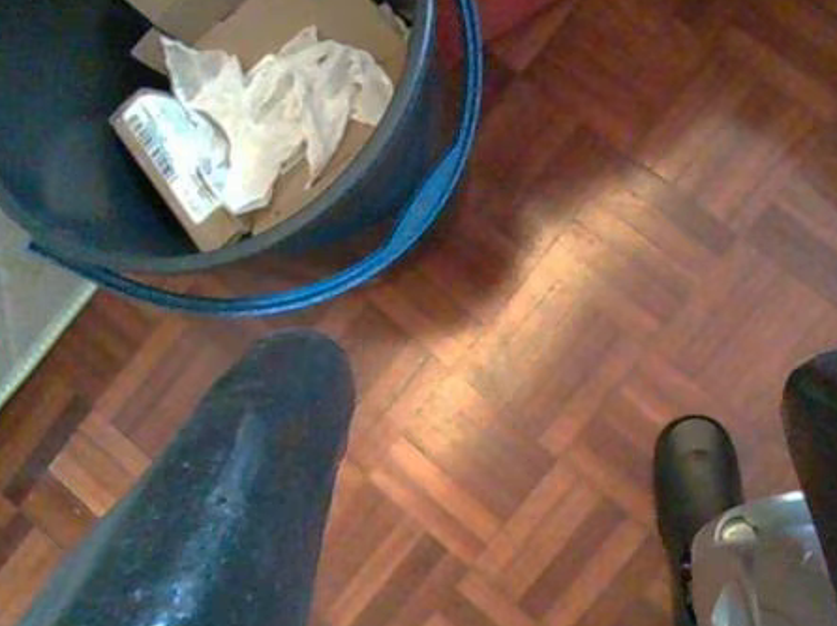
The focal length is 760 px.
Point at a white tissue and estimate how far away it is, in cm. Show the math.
Position in the image: (301, 94)
Edges: (214, 123), (369, 54)
Span in pixels = √((369 - 214)² + (123 - 54)²) = 170 px
Actual span ≈ 13.0 cm
Depth = focal length · actual span / span in pixels = 760 · 13.0 / 170 = 58.1 cm
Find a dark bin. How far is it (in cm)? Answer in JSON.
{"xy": [38, 30], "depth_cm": 49.1}
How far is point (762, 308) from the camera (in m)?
0.64
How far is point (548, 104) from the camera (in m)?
0.68
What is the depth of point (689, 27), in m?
0.67
